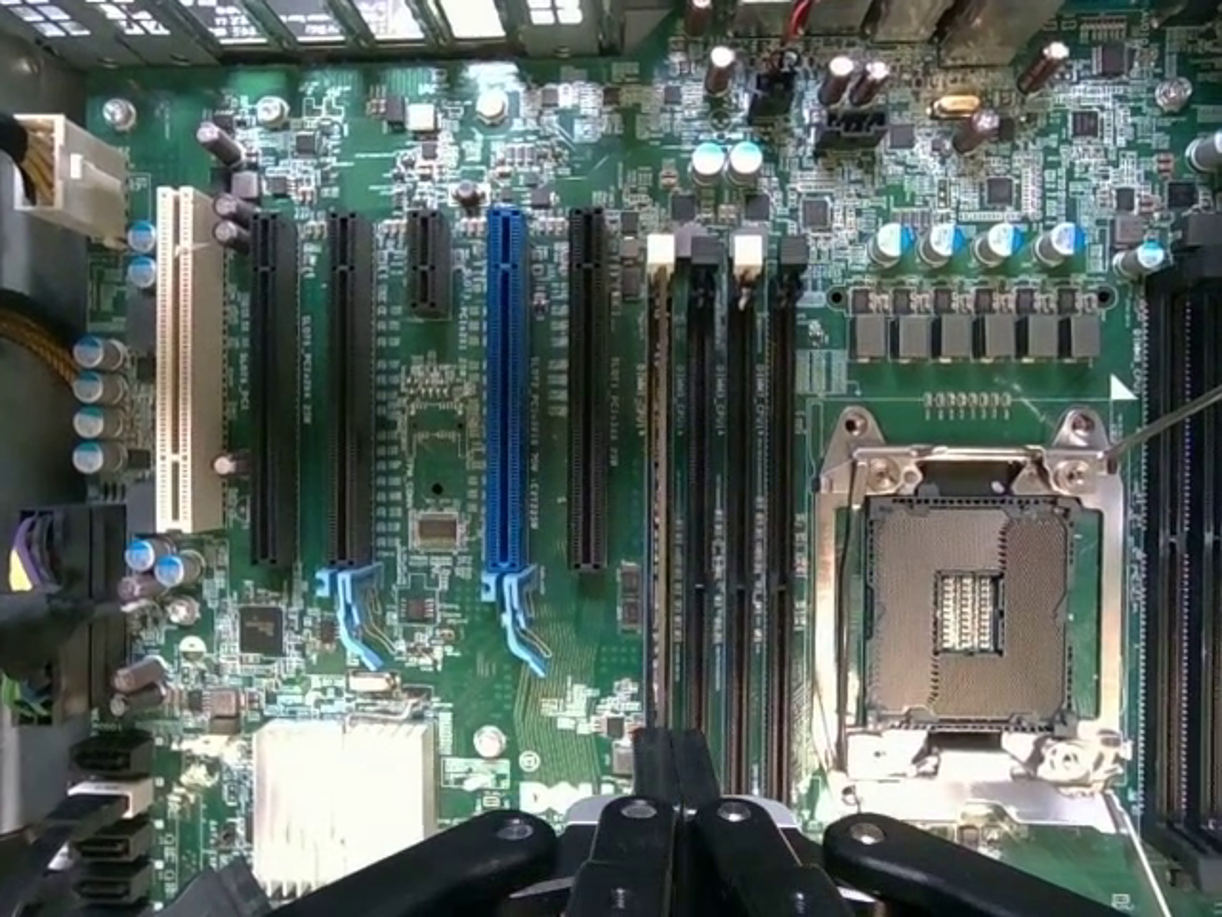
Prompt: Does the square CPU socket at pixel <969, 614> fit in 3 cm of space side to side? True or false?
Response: false

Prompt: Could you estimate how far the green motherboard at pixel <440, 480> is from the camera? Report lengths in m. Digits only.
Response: 0.197

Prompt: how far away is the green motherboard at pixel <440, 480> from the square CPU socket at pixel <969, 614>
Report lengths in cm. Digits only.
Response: 14.0

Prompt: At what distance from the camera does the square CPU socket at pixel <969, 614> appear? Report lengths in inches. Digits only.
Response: 7.4

